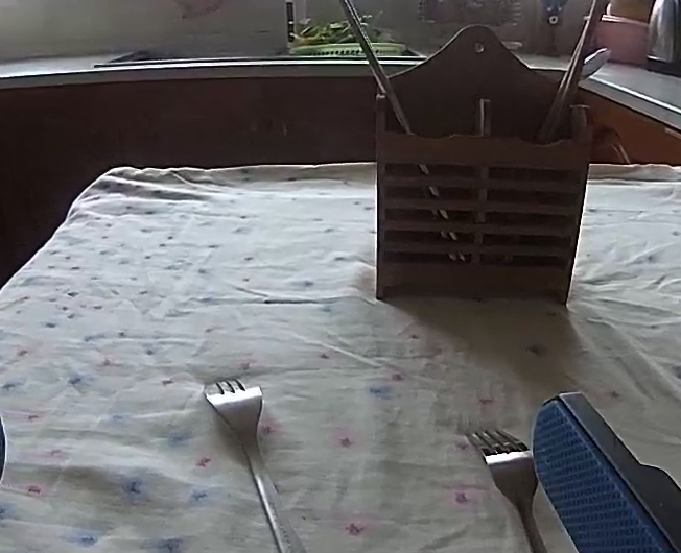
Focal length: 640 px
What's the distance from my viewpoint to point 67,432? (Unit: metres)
0.30 m
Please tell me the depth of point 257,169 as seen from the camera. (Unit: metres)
0.72 m
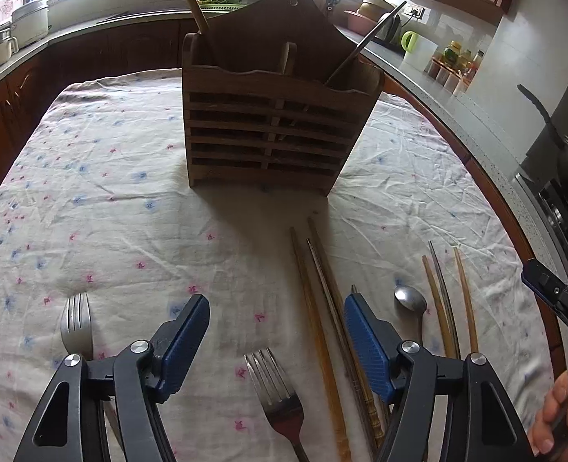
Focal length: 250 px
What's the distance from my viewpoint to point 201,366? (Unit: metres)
0.14 m
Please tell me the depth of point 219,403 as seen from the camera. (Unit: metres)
0.13 m
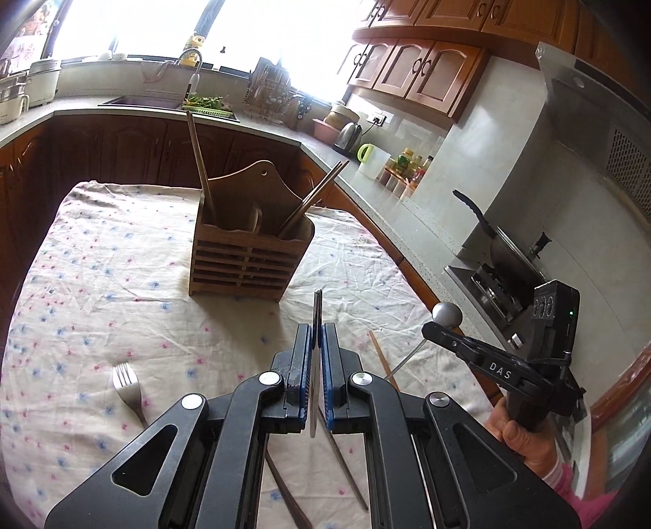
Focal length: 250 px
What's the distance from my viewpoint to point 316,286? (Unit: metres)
0.46 m
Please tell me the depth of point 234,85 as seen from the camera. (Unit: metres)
1.29 m
